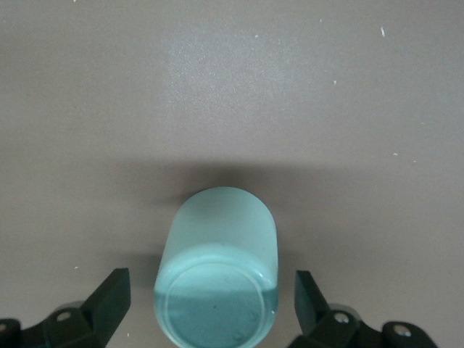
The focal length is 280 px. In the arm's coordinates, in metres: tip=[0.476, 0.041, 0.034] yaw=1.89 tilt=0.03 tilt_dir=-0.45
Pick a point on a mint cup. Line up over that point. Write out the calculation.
Mint cup: at (216, 293)
Spot straight below the gripper: (215, 277)
Gap right in the image ≈ 0.005 m
Gap up in the image ≈ 0.017 m, ignoring height (the point only appears below the landing spot because of the viewpoint)
Image right, in the arm's axes = (cos(yaw), sin(yaw)) = (cos(1.89), sin(1.89)) = (-0.314, 0.949)
Image up, in the arm's axes = (-sin(yaw), cos(yaw)) = (-0.949, -0.314)
Move = gap right × image right + gap up × image up = 0.005 × (-0.314, 0.949) + 0.017 × (-0.949, -0.314) = (-0.018, -0.001) m
Target = tip + move = (0.476, 0.041) + (-0.018, -0.001) = (0.458, 0.040) m
Distance to move = √((-0.018)² + (-0.001)²) = 0.018 m
Lined up before moving (within 0.02 m)? 0.018 < 0.02, so yes
